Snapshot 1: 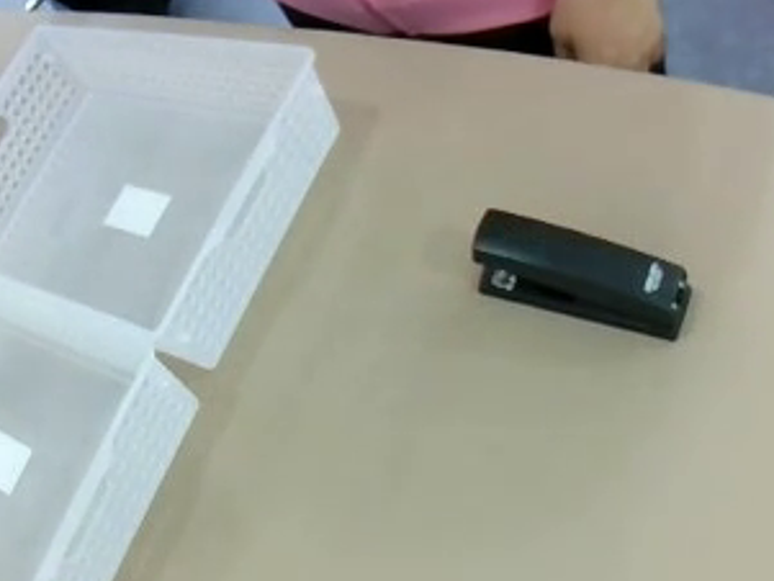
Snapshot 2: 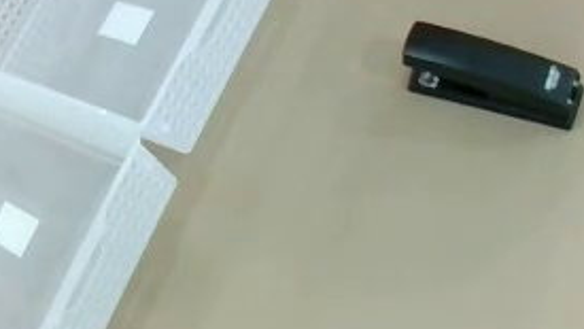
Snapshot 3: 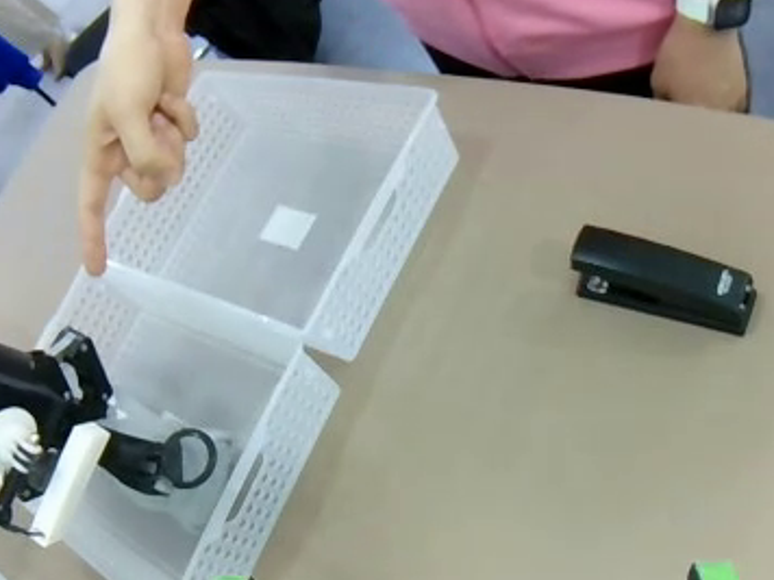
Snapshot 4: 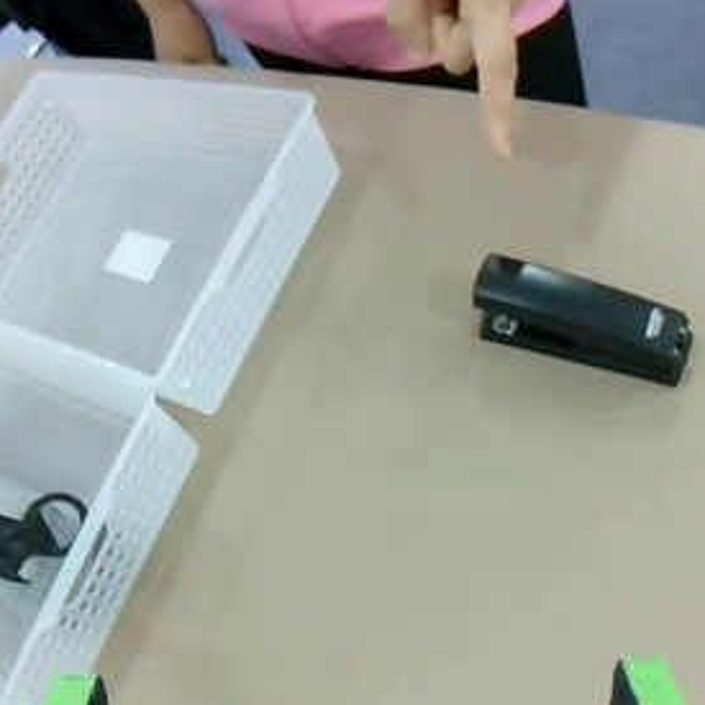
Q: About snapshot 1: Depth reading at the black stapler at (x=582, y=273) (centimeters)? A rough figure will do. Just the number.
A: 47
